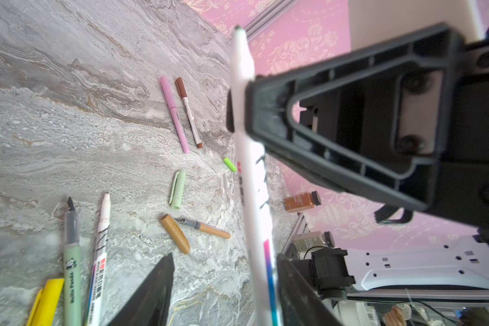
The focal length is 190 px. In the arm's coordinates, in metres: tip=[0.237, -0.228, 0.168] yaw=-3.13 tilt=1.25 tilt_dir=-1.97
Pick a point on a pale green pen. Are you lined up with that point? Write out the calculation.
Pale green pen: at (72, 242)
Spot straight below the gripper: (99, 277)
Offset right in the image ≈ -0.031 m
Offset up in the image ≈ 0.024 m
Image right, in the arm's axes = (cos(yaw), sin(yaw)) = (cos(-3.13), sin(-3.13)) = (-1.000, -0.012)
Image up, in the arm's axes = (-sin(yaw), cos(yaw)) = (0.012, -1.000)
Move = offset right * image right + offset up * image up = -0.031 * (-1.000, -0.012) + 0.024 * (0.012, -1.000) = (0.031, -0.024) m
Target = tip + move = (0.237, -0.228) + (0.031, -0.024) = (0.268, -0.252) m
Length of the move = sqrt(0.031^2 + (-0.024)^2) = 0.039 m
Lined up (within 0.02 m)? 0.039 >= 0.02, so no
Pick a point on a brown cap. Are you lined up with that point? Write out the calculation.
Brown cap: at (179, 84)
Spot straight below the gripper: (99, 277)
Offset right in the image ≈ 0.043 m
Offset up in the image ≈ 0.311 m
Image right, in the arm's axes = (cos(yaw), sin(yaw)) = (cos(-3.13), sin(-3.13)) = (-1.000, -0.012)
Image up, in the arm's axes = (-sin(yaw), cos(yaw)) = (0.012, -1.000)
Move = offset right * image right + offset up * image up = 0.043 * (-1.000, -0.012) + 0.311 * (0.012, -1.000) = (-0.039, -0.312) m
Target = tip + move = (0.237, -0.228) + (-0.039, -0.312) = (0.198, -0.540) m
Length of the move = sqrt((-0.039)^2 + (-0.312)^2) = 0.314 m
Lined up (within 0.02 m)? 0.314 >= 0.02, so no
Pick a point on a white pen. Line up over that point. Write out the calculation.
White pen: at (249, 149)
Spot straight below the gripper: (99, 277)
Offset right in the image ≈ -0.039 m, ignoring height (the point only appears right of the landing spot because of the viewpoint)
Offset up in the image ≈ 0.025 m
Image right, in the arm's axes = (cos(yaw), sin(yaw)) = (cos(-3.13), sin(-3.13)) = (-1.000, -0.012)
Image up, in the arm's axes = (-sin(yaw), cos(yaw)) = (0.012, -1.000)
Move = offset right * image right + offset up * image up = -0.039 * (-1.000, -0.012) + 0.025 * (0.012, -1.000) = (0.039, -0.025) m
Target = tip + move = (0.237, -0.228) + (0.039, -0.025) = (0.276, -0.253) m
Length of the move = sqrt(0.039^2 + (-0.025)^2) = 0.046 m
Lined up before moving (within 0.02 m)? 0.046 >= 0.02, so no
